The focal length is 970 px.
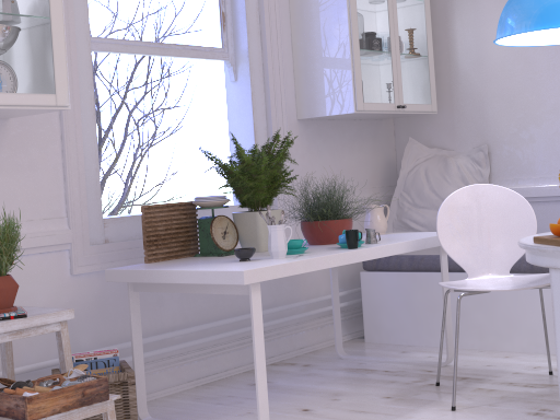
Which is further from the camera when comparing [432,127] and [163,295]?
[432,127]

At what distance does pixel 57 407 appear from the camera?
120 inches

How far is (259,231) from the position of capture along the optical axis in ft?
13.5

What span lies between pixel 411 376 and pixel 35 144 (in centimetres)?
191

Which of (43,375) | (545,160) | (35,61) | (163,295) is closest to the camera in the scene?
(35,61)

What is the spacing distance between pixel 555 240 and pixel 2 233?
1.86 meters

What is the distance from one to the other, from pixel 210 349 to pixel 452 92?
216 centimetres

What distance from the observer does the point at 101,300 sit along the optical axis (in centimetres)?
419

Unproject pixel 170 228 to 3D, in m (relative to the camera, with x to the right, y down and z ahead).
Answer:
(-0.46, 0.07, 4.07)

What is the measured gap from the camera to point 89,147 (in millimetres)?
4206

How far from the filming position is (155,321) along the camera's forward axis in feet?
14.5

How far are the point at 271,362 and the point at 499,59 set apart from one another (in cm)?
215

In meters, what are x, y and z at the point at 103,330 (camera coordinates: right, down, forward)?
(-0.75, 0.51, 4.20)

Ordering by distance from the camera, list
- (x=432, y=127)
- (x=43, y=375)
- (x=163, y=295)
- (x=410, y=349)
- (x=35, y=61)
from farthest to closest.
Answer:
(x=432, y=127) > (x=410, y=349) > (x=163, y=295) > (x=43, y=375) > (x=35, y=61)

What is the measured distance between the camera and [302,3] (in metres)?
5.15

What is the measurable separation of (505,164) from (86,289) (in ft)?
8.40

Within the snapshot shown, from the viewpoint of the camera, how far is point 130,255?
4.31 metres

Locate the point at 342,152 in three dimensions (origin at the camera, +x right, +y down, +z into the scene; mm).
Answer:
(361, -329, 5537)

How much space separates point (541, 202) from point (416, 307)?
974mm

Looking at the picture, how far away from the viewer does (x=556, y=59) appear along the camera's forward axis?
523 centimetres

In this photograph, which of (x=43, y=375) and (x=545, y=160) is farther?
(x=545, y=160)

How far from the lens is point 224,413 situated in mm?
3941
